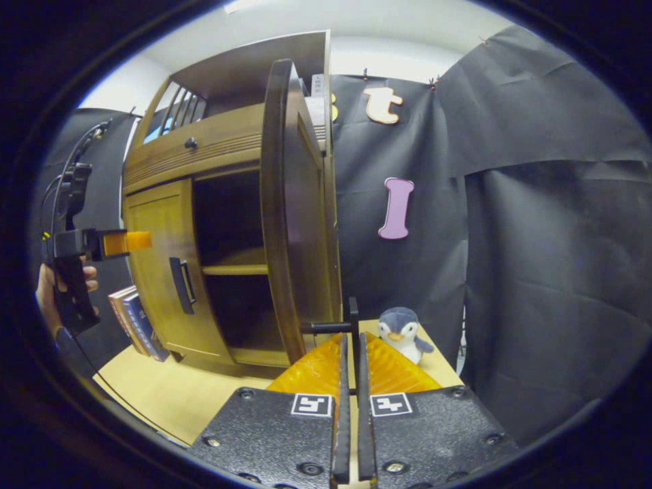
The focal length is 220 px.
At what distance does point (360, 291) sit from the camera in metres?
1.00

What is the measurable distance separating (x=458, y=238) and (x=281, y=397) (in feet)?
3.52

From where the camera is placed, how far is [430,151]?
34.06 inches

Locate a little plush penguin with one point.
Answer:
(402, 333)

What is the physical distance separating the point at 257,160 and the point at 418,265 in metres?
0.87

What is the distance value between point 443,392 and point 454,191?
105.9 cm

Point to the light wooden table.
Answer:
[173,394]

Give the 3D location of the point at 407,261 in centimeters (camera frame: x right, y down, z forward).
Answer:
(37.5, 9.1, 95.6)

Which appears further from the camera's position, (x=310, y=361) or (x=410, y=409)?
(x=310, y=361)

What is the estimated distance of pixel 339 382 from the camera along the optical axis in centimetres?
8.1

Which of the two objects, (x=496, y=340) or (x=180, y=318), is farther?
(x=496, y=340)

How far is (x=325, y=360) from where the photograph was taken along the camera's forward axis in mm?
105

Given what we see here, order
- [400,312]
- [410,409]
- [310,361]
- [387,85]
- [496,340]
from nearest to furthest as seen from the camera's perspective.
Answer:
[410,409]
[310,361]
[400,312]
[496,340]
[387,85]

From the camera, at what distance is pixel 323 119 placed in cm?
33.0

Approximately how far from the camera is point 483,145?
0.56 metres

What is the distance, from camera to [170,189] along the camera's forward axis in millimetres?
362

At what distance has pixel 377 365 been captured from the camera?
0.09 metres

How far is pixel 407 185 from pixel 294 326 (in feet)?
2.98

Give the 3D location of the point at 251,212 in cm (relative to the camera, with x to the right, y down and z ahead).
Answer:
(-25.4, -12.1, 70.2)

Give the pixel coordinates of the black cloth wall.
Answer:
(560, 238)
